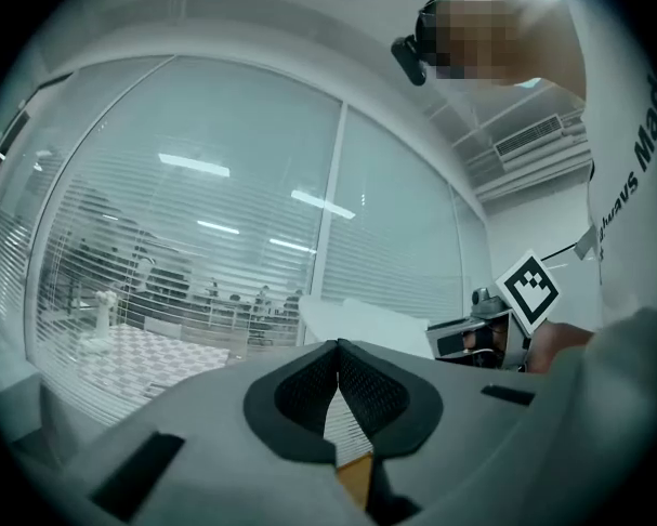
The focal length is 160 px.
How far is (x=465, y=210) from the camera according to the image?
4.068 feet

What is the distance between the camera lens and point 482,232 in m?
1.419

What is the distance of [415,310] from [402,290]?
0.417 feet

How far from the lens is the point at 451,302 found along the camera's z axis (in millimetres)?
841

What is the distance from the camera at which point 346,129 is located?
69.1 centimetres

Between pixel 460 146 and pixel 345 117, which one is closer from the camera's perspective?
pixel 345 117

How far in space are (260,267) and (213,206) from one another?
0.727 feet

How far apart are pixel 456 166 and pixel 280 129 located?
6.289ft

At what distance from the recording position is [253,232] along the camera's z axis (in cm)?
43.7

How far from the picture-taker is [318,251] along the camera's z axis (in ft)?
1.683

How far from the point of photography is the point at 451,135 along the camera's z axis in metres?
1.446

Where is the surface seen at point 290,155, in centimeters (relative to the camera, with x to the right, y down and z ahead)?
(-14.0, -39.4, 52.5)

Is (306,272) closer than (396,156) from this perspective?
Yes

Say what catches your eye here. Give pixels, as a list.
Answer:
- slippers (358, 321)

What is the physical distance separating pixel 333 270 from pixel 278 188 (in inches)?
12.65

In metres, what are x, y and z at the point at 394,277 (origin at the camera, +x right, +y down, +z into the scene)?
(0.275, 0.062, 0.650)

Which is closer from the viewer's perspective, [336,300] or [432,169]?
[336,300]

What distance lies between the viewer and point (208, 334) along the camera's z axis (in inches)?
13.49
